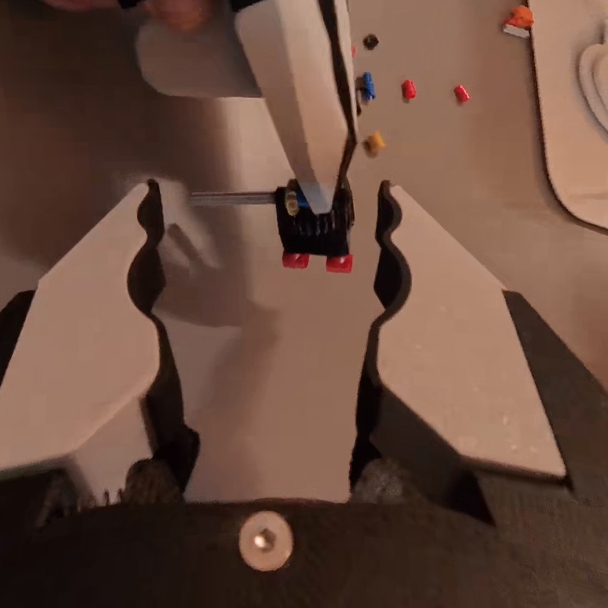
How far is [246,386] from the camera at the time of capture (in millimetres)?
178

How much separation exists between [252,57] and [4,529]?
0.343ft

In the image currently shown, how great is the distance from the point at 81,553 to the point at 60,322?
1.65 inches

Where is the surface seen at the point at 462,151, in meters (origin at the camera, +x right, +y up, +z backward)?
(0.090, 0.090, -0.256)

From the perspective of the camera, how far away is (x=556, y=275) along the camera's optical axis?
27.8cm

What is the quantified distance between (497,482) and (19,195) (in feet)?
0.518

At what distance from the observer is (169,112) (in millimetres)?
173

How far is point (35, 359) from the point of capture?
0.242 ft

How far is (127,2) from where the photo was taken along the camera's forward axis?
4.10 inches

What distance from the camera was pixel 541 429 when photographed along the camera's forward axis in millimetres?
72

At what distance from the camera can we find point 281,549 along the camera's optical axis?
58mm

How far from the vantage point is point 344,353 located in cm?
20.2

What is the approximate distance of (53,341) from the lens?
0.077m

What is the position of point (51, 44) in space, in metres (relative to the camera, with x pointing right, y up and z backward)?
(-0.097, 0.100, -0.152)

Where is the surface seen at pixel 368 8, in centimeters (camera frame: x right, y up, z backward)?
(3.7, 17.0, -23.6)
